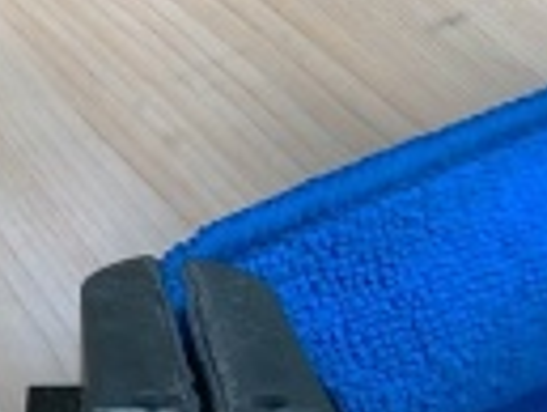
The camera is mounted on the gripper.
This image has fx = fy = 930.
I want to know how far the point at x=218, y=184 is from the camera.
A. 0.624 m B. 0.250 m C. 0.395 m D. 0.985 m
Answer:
B
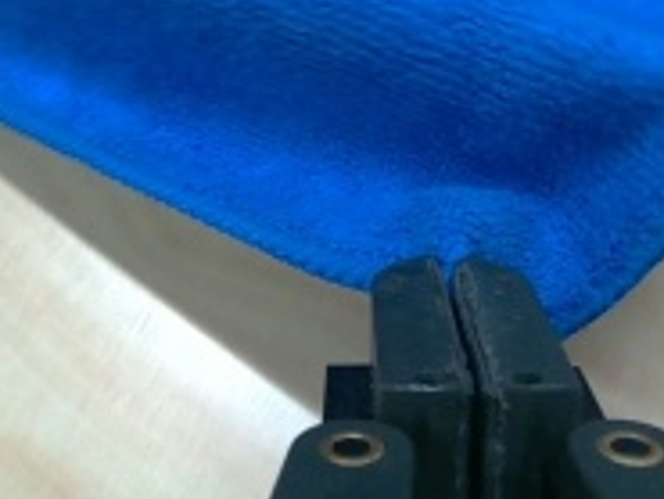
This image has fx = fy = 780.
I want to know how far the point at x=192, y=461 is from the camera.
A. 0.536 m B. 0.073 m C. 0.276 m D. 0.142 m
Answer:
D
